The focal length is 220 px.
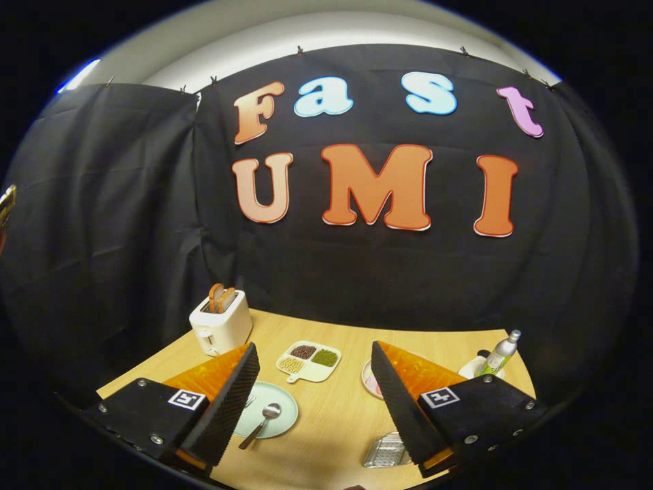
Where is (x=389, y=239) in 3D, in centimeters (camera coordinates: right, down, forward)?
(20.1, -2.0, 69.4)

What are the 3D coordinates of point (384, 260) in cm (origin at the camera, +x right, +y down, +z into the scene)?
(19.3, 5.7, 71.9)

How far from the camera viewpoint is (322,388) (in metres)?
0.452

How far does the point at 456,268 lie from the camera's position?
2.096 feet

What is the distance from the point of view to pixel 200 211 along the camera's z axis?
37.10 inches

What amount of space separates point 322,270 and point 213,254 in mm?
562

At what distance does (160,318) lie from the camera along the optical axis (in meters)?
0.807

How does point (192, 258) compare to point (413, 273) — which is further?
point (192, 258)

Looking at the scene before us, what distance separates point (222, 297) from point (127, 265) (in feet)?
1.795

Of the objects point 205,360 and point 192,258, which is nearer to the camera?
point 205,360

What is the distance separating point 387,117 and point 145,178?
980 millimetres

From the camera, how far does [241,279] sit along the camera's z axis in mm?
999

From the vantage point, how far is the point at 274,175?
76.8cm

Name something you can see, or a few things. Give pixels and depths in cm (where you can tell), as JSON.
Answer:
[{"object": "pinkish plate", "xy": [369, 381], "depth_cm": 45.1}, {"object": "wire cutlery holder", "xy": [384, 452]}, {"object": "pale green plate", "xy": [281, 416], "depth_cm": 33.8}, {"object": "bottle", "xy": [501, 353]}, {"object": "white toaster", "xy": [219, 326], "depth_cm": 50.0}]

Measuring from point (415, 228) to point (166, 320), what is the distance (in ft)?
3.895

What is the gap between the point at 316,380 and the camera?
46.9 centimetres

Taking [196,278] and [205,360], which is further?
[196,278]

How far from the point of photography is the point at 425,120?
0.534 metres
